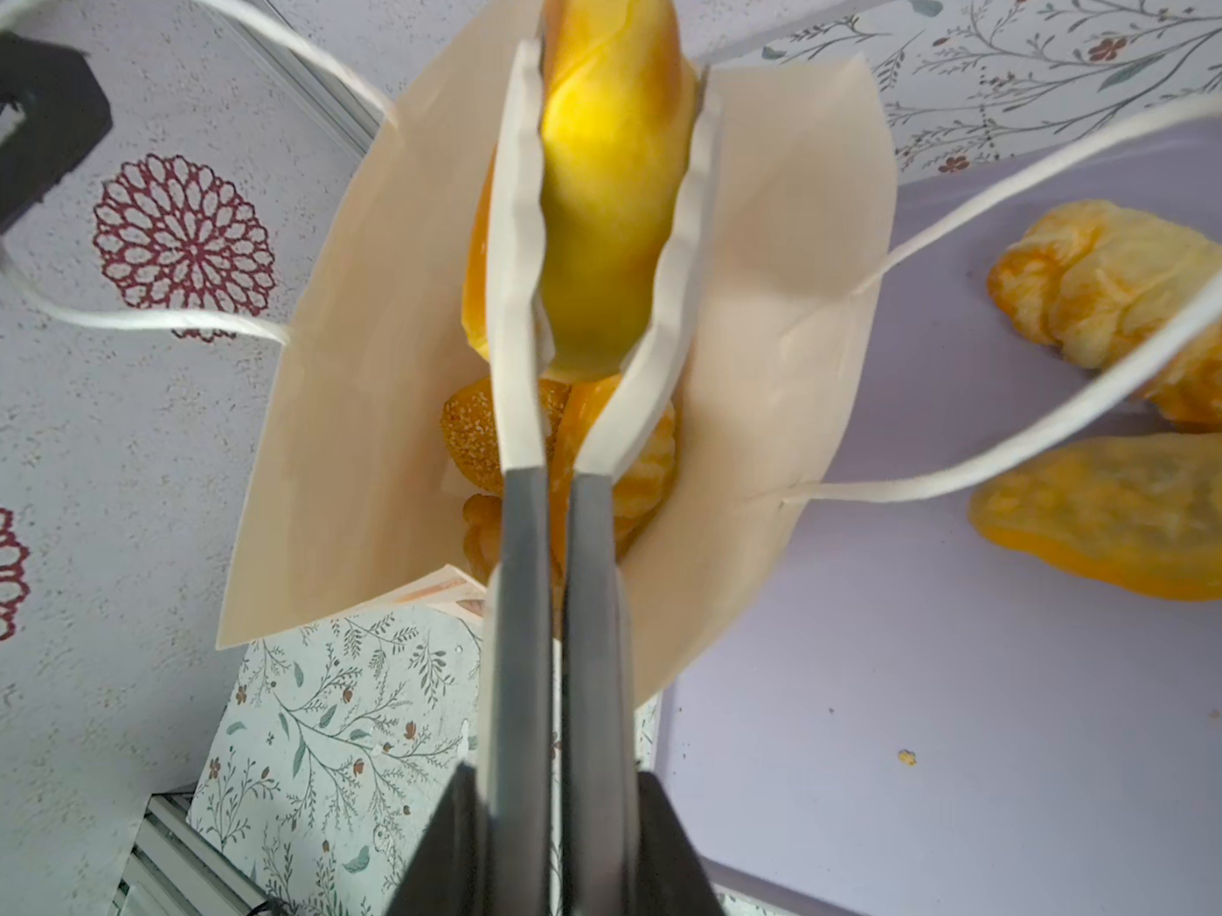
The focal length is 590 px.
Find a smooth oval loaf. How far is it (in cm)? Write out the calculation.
Pixel: (1171, 516)
Edges: (1184, 435), (1189, 600)
Span in pixels = sqrt((1189 - 1184)^2 + (600 - 435)^2) = 165 px
Physical span ≈ 6.0 cm
Distance = focal length * physical span / span in pixels = 590 * 6.0 / 165 = 21.5 cm
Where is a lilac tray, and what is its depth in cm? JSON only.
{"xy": [1136, 832], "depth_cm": 22.7}
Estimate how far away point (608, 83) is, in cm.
9.8
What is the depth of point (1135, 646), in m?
0.24
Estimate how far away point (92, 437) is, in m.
0.54
